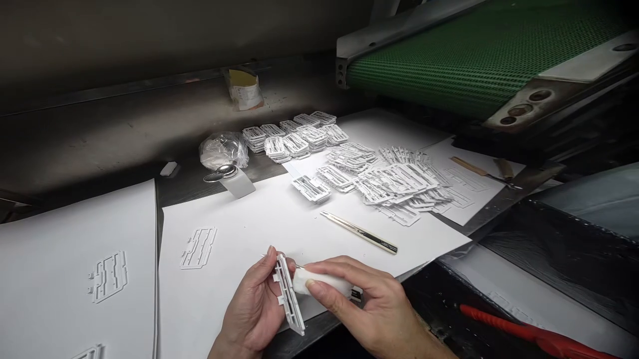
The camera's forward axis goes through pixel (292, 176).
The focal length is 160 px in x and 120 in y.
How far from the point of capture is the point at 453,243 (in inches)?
9.89

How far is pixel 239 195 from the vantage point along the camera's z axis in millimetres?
353

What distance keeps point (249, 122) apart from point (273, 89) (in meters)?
0.134

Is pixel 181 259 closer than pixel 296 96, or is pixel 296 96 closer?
pixel 181 259

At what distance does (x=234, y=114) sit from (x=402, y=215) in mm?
507

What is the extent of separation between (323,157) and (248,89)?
0.275m

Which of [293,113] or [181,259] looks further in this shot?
[293,113]

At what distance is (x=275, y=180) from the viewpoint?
1.298 ft

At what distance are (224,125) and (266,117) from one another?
0.130 meters

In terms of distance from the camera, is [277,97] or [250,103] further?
[277,97]

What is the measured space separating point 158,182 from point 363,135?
2.349 ft

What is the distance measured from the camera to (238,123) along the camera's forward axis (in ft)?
1.518

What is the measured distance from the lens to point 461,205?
0.305 metres

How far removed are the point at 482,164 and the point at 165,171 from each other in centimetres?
81.1

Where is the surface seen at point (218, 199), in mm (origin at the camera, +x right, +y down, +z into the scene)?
(-169, 69, 360)

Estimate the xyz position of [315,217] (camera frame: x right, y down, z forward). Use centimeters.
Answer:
(4.7, 10.5, 31.1)

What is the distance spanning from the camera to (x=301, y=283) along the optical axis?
154mm

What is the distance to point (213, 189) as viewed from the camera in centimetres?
39.2

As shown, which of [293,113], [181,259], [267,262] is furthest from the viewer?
[293,113]

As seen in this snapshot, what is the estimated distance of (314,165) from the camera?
1.391 feet

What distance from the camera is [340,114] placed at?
61.2 centimetres

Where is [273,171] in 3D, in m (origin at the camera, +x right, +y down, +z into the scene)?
(-0.050, -0.021, 0.424)

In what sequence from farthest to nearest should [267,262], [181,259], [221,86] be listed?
1. [221,86]
2. [181,259]
3. [267,262]
